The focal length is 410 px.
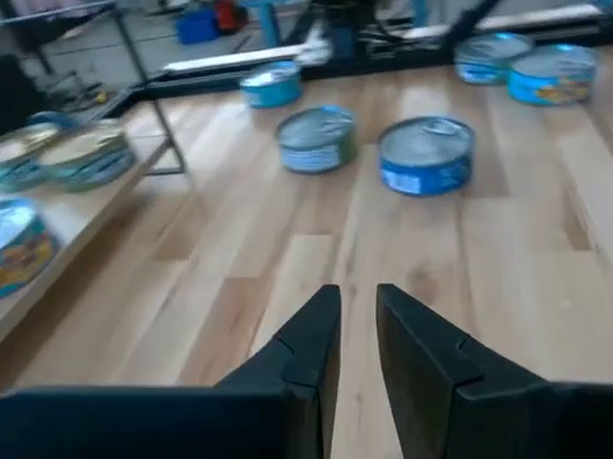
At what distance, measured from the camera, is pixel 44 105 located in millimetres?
3429

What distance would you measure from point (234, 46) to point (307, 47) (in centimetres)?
388.5

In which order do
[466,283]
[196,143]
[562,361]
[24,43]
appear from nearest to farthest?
[562,361] → [466,283] → [196,143] → [24,43]

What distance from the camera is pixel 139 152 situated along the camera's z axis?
438 millimetres

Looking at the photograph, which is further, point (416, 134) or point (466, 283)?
point (416, 134)

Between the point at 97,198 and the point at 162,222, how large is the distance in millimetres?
60

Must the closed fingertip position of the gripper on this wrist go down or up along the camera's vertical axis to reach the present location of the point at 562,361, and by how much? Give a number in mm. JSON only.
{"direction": "down", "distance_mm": 52}

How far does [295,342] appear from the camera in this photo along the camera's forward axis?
7.2cm

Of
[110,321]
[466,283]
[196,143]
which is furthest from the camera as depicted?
[196,143]

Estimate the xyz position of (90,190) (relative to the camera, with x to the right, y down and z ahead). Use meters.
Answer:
(-0.202, -0.036, 0.395)

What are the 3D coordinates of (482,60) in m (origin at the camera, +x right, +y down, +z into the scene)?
(0.210, -0.202, 0.484)

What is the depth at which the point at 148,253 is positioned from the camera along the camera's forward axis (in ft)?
1.232

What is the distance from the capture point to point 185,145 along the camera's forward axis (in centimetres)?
53.8

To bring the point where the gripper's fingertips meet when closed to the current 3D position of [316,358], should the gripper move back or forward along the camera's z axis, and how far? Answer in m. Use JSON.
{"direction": "back", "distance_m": 0.043}

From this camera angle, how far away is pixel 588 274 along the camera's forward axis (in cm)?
25.5

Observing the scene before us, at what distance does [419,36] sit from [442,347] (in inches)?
24.21

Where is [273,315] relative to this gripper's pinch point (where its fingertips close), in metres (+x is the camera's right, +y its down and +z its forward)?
(-0.037, 0.040, 0.179)

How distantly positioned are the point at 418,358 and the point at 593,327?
215 millimetres

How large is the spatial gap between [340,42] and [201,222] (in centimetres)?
35.5

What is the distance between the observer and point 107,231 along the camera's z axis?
41.8 centimetres

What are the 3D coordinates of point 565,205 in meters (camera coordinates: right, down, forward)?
(0.197, -0.018, 0.306)

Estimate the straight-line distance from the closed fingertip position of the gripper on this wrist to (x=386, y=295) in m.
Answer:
0.013

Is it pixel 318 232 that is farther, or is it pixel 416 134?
pixel 416 134

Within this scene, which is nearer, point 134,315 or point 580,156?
point 134,315

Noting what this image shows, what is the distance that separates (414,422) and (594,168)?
13.67 inches

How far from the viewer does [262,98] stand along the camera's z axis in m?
0.568

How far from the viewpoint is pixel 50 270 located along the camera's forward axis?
0.317 metres
